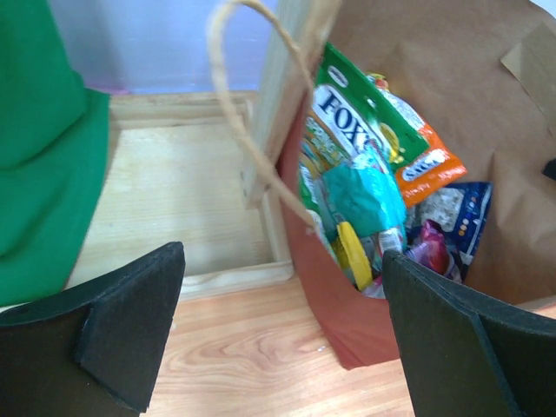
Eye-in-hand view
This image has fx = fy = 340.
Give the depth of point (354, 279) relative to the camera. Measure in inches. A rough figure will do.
12 inches
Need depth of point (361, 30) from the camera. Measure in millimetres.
314 millimetres
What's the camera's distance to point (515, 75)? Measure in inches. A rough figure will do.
12 inches
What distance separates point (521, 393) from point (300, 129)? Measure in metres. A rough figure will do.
0.20 metres
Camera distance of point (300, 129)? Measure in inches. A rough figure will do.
9 inches
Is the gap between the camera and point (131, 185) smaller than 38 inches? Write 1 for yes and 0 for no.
1
